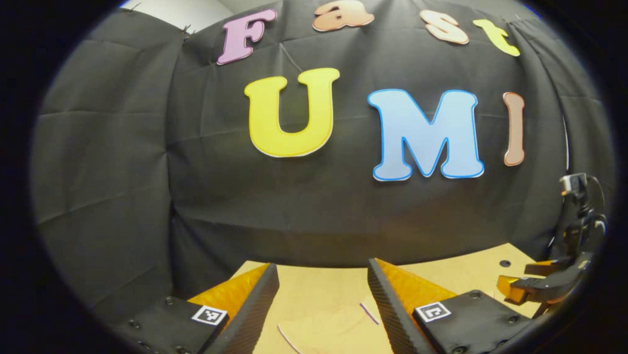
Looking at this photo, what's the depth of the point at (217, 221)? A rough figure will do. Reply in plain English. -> Its depth is about 32 in.
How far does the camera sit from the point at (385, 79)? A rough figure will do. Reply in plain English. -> Somewhere near 25 in.
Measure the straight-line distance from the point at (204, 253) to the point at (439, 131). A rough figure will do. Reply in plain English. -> My estimate is 49 in.
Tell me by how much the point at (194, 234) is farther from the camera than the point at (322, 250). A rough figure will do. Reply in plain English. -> The point at (194, 234) sits 5 in further back.
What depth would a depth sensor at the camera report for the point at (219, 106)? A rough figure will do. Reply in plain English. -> It's about 32 in away.
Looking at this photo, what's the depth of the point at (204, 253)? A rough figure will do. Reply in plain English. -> I'd say 34 in.
